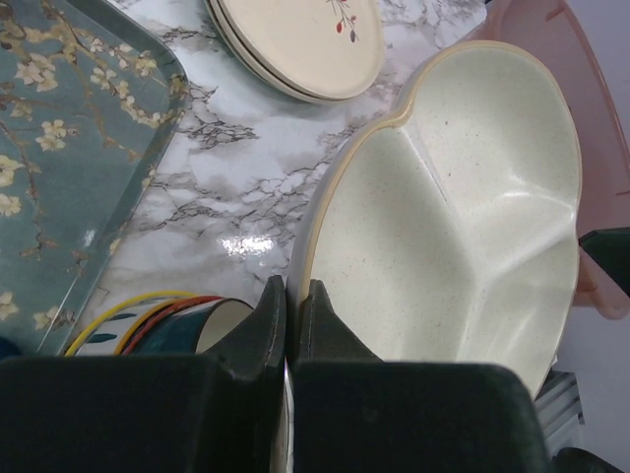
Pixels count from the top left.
- depth at point (81, 140) (mm): 275
- 3D dist point (81, 140) to point (499, 81) (mm): 273
- depth to point (204, 219) (mm): 329
- point (172, 279) camera depth (mm): 305
- point (282, 269) distance from lens (mm): 369
